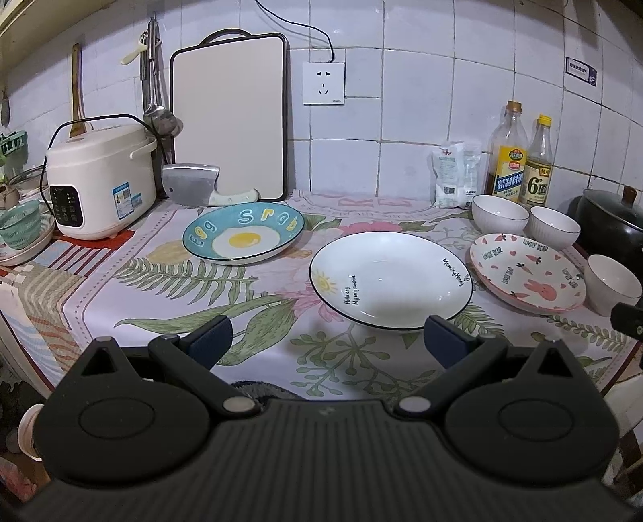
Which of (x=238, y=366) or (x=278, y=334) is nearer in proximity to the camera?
(x=238, y=366)

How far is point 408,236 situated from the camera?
43.4cm

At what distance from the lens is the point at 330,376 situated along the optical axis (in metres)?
0.274

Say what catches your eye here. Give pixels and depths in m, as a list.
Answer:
- white plate (392, 279): 0.386 m

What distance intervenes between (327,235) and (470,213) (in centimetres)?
32.6

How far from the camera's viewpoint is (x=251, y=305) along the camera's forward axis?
35.3cm

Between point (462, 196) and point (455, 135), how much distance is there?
0.449 ft

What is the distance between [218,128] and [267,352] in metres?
0.496

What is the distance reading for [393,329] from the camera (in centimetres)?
29.0

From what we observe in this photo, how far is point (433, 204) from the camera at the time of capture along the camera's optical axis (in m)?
0.636

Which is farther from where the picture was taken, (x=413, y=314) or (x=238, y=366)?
(x=413, y=314)

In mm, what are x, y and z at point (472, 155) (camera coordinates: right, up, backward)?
(325, 202, -572)

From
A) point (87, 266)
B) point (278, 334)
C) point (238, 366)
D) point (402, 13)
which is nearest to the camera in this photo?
point (238, 366)

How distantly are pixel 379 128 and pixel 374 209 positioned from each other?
178mm

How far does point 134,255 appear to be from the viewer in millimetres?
450

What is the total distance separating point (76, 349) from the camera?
368mm

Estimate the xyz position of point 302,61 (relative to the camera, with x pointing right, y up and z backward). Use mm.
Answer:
(-42, 388, -535)

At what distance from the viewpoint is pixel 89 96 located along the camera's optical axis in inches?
22.67
